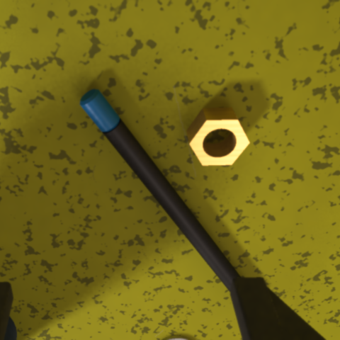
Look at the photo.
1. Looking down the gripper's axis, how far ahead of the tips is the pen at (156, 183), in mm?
about 61mm
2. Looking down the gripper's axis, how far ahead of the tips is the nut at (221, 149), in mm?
about 64mm
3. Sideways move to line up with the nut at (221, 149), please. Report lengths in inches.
1.5in to the right
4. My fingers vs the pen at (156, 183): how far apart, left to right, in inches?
0.6in to the right
